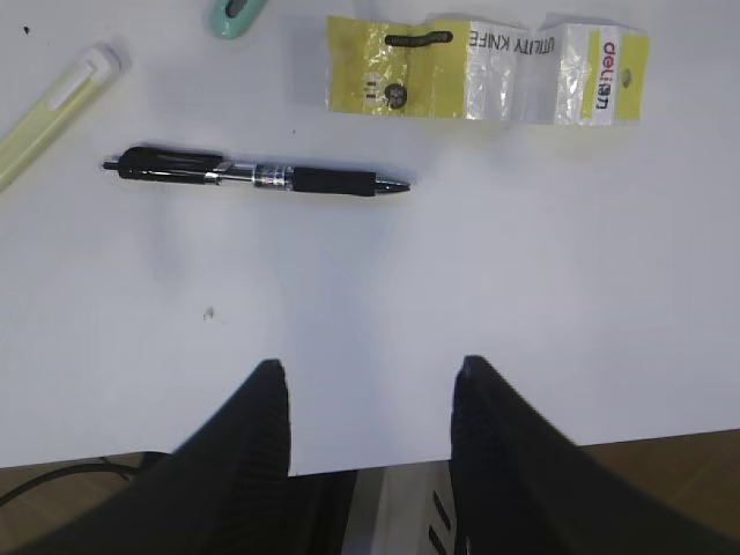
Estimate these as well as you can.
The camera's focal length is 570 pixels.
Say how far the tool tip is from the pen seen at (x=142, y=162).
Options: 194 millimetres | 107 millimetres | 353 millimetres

194 millimetres

